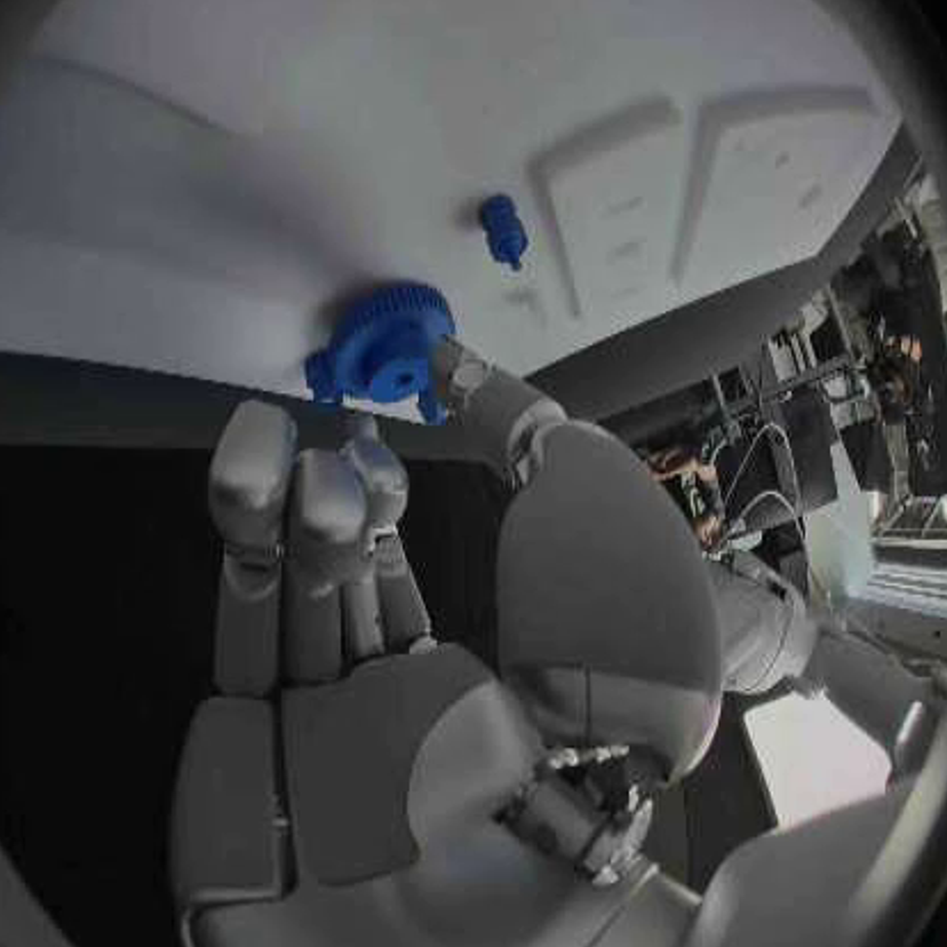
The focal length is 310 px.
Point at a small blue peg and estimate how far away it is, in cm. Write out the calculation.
Position in the image: (502, 227)
Edge pixels: (492, 195), (517, 271)
Apparent span = √((517 - 492)² + (271 - 195)²) = 80 px
Real span ≈ 2.4 cm
Depth = focal length × real span / apparent span = 310 × 2.4 / 80 = 9.3 cm
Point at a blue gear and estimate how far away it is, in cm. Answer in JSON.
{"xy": [380, 346], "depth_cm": 12.4}
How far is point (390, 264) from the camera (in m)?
0.108
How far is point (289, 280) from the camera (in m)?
0.098
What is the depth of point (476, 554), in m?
1.154
